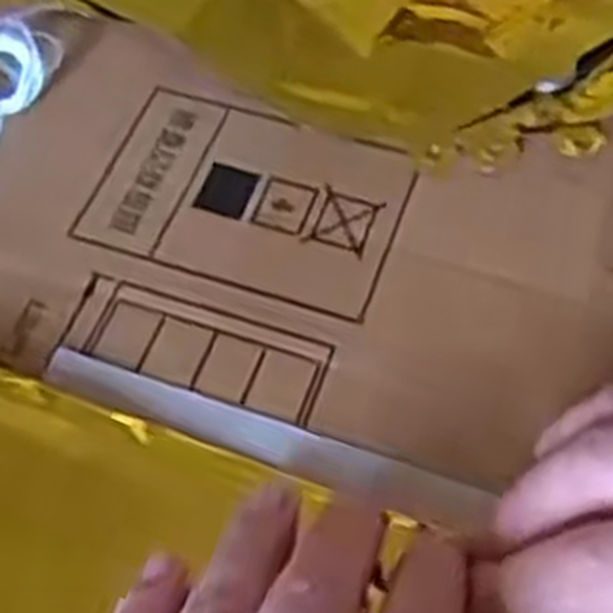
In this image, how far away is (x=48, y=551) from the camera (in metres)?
0.28

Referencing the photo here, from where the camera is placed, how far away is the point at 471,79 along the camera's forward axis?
0.38 metres

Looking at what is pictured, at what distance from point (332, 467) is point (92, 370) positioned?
0.225ft

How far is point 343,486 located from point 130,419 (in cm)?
5.7

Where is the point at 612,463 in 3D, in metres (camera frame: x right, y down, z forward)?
(0.063, 0.032, 0.252)

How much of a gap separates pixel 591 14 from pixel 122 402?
20.6 cm

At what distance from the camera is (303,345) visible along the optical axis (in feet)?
1.06

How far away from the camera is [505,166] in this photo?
357mm

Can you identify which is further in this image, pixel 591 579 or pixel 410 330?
pixel 410 330

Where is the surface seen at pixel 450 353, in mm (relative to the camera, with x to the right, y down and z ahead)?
(39, 12, 323)

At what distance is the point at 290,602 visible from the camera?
24.2cm

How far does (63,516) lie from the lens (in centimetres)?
28.8

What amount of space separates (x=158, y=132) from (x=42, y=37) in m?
0.05

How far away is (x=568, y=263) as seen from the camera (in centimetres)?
33.9

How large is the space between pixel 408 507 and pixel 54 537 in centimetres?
8.6

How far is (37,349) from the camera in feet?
1.05

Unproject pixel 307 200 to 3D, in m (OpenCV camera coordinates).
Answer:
(0.000, -0.031, 0.349)

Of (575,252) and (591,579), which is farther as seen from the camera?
(575,252)

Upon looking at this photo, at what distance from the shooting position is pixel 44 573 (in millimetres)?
278

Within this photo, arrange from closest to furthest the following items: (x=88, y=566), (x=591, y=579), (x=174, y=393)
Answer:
(x=591, y=579) < (x=88, y=566) < (x=174, y=393)

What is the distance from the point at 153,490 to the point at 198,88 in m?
0.14

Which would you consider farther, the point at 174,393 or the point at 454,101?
the point at 454,101

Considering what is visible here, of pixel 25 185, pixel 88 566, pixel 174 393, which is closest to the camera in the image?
pixel 88 566
